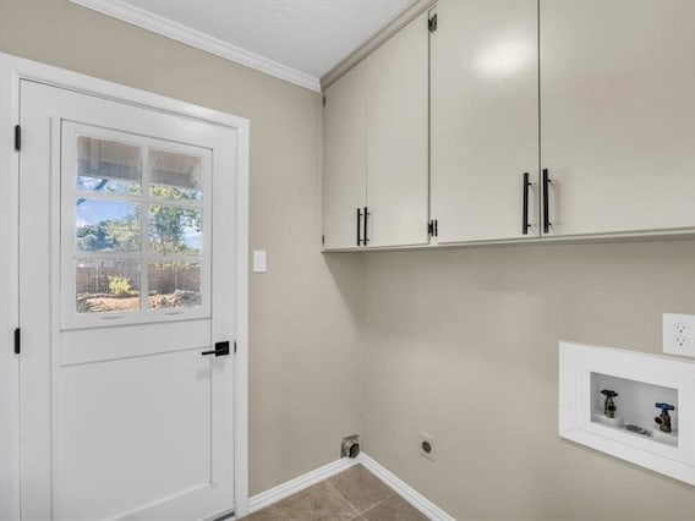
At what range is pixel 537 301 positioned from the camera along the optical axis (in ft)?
4.81

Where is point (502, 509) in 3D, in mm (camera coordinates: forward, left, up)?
(1582, -689, -1112)

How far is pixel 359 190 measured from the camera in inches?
75.0

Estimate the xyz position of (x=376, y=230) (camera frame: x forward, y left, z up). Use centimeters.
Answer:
(178, -14, 15)

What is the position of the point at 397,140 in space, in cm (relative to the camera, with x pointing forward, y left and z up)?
(167, -23, 57)

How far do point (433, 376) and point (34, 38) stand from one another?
2.33 m

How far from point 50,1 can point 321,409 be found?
7.80ft

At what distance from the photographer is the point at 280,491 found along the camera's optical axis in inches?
79.2

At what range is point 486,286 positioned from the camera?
5.43 ft

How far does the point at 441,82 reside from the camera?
1.46 metres

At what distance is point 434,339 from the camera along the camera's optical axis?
1.89 meters

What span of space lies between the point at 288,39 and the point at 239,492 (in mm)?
2374

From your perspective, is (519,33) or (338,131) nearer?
(519,33)

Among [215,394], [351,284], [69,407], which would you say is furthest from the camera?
[351,284]

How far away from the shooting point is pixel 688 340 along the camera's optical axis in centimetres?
109

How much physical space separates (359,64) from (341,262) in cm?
115

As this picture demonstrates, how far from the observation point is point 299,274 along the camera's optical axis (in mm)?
2111

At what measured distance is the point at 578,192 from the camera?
1.05m

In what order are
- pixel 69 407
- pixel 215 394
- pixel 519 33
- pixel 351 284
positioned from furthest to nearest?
pixel 351 284, pixel 215 394, pixel 69 407, pixel 519 33

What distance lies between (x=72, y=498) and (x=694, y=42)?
2.58 metres

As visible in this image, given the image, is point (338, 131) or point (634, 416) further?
point (338, 131)

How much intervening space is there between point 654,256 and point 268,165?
175cm

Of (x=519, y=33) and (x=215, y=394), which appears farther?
(x=215, y=394)
